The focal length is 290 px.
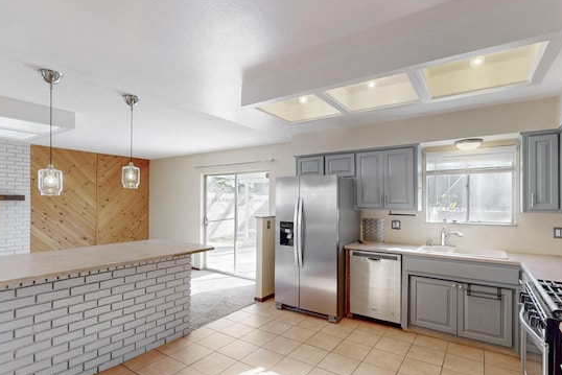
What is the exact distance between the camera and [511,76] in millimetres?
2427

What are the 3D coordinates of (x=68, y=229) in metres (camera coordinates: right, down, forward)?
(-4.18, 0.84, 5.78)

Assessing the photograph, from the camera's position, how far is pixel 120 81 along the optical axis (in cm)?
248

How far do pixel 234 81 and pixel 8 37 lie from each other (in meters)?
1.42

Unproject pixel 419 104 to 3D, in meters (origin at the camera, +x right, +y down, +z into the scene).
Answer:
(1.42, -0.83, 2.89)

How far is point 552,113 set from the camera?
2649 mm

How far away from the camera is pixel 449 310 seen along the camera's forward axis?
112 inches

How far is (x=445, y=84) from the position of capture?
8.92ft

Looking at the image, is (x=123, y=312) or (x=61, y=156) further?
(x=61, y=156)

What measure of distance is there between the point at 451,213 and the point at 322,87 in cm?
243

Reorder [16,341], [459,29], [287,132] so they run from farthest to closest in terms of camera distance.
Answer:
1. [287,132]
2. [16,341]
3. [459,29]

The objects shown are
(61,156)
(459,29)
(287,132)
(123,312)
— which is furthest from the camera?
(61,156)

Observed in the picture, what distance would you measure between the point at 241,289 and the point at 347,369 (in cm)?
269

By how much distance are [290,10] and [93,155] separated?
607cm

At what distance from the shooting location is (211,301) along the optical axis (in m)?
4.24

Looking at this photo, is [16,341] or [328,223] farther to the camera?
[328,223]

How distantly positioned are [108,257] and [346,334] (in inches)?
99.9

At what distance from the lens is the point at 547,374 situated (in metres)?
1.38

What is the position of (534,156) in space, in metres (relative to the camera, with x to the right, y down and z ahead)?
(2.49, -0.30, 2.71)

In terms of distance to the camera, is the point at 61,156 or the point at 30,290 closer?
the point at 30,290

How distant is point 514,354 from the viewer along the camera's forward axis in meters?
2.52

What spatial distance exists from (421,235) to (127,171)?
3.52 m

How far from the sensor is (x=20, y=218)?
4.96 m
